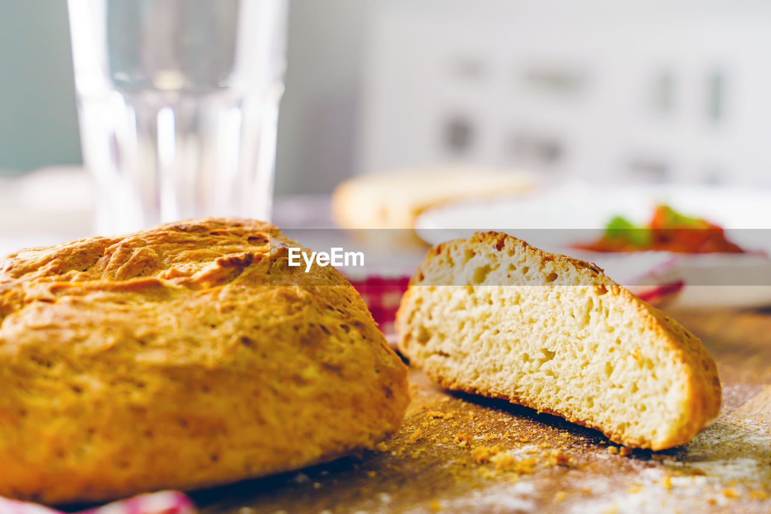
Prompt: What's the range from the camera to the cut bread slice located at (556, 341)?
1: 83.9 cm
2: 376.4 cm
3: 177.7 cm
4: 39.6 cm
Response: 4

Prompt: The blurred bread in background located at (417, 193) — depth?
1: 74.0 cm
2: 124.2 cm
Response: 1

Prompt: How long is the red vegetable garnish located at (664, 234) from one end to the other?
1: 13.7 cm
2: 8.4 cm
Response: 2

